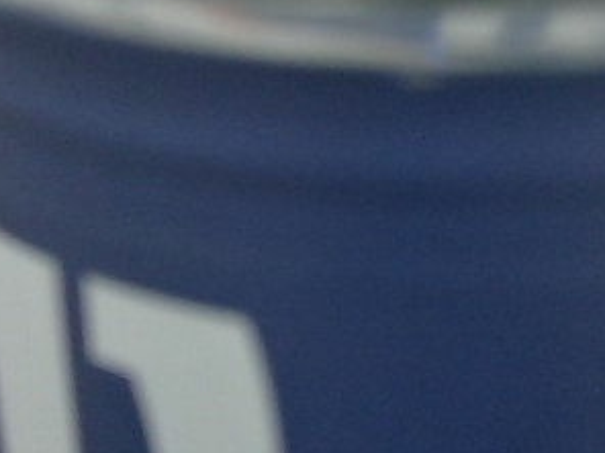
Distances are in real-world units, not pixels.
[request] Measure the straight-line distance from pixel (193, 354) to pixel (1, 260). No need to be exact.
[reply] They're about 5 cm apart.
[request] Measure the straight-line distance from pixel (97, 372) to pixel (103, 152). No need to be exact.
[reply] They're about 4 cm apart.
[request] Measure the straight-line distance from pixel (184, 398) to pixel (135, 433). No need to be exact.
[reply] They're about 1 cm apart.
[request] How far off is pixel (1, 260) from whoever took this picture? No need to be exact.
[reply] It's about 17 cm away.
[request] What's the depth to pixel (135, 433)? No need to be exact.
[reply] About 17 cm from the camera.
